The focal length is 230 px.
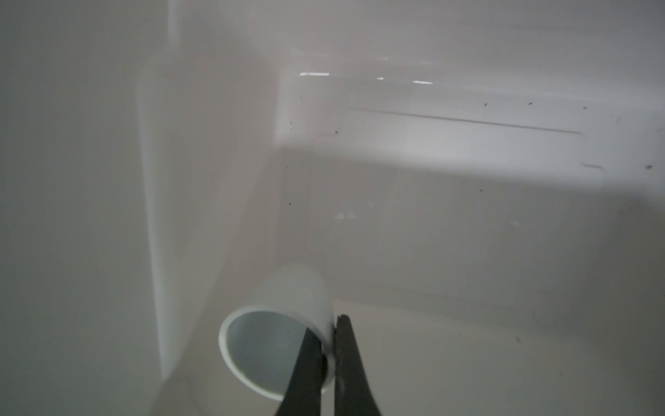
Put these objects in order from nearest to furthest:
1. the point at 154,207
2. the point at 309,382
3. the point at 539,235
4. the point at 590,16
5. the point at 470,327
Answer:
the point at 309,382, the point at 154,207, the point at 590,16, the point at 539,235, the point at 470,327

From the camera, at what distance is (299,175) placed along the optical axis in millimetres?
196

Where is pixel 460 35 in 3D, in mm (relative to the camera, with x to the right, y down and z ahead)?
(95, -105, 159)

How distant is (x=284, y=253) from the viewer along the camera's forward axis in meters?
0.215

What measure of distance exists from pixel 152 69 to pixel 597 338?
1.155 ft

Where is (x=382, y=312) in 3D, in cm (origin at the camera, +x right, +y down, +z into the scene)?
(5.6, 9.9, 21.7)

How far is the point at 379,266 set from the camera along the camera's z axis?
8.12 inches

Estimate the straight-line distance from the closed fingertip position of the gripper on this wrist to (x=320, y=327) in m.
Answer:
0.015

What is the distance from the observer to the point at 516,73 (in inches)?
6.30

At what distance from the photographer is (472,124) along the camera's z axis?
0.171m

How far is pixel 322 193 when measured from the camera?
0.647 feet

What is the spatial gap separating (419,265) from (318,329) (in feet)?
0.488

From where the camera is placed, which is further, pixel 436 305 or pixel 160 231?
pixel 436 305

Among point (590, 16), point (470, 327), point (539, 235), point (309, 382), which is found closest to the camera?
point (309, 382)

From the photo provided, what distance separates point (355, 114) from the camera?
179mm

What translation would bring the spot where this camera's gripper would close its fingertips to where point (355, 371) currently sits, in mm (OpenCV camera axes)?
(11, -5, -28)

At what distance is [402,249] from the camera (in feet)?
0.655

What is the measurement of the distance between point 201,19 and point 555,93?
0.721 feet

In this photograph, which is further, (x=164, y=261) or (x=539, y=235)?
(x=539, y=235)

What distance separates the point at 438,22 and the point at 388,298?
0.206m

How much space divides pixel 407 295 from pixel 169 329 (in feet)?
0.598

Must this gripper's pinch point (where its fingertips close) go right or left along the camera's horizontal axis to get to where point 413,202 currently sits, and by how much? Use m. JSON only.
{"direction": "right", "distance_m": 0.075}

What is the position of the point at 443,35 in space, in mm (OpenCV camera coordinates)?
(84, -106, 161)

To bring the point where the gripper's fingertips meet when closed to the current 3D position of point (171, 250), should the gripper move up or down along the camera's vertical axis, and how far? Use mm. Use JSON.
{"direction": "up", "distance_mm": 30}

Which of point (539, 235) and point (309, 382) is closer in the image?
point (309, 382)

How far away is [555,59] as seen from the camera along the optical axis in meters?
0.156
